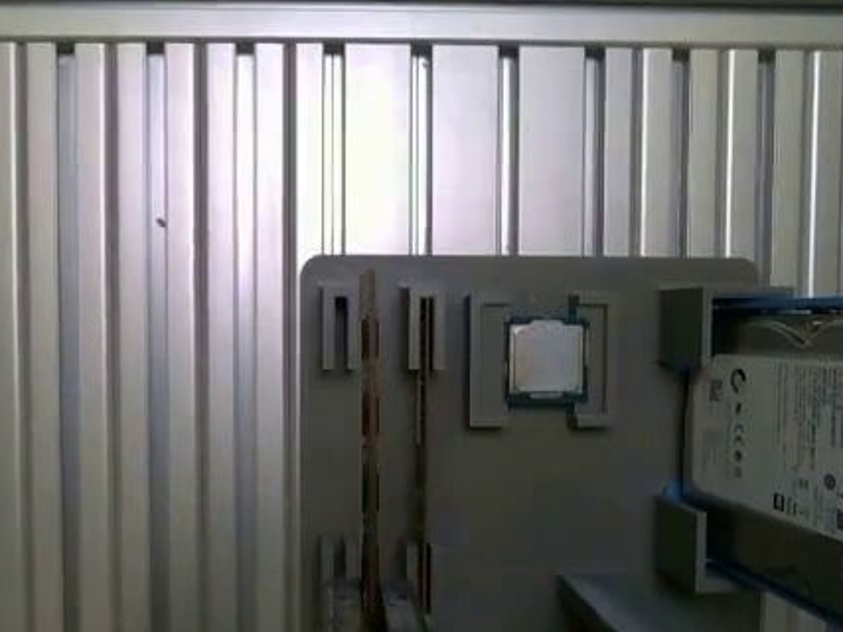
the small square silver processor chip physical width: 3.3 cm
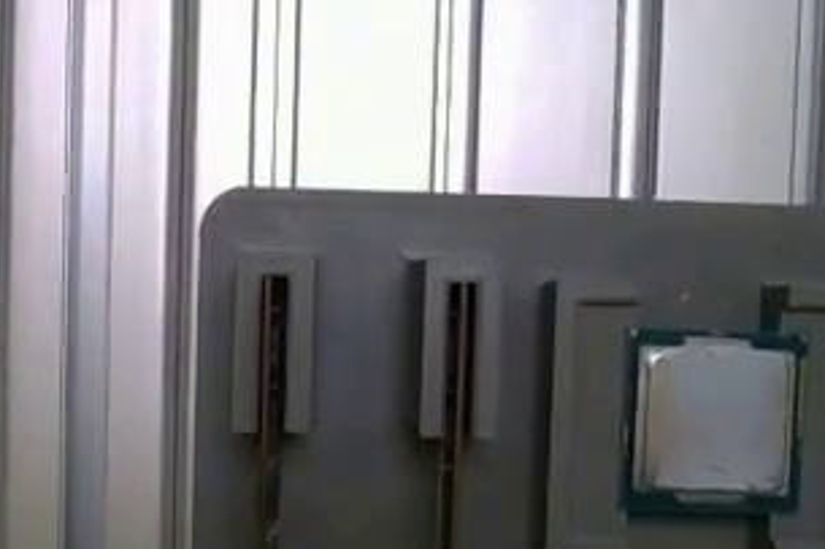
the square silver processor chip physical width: 3.3 cm
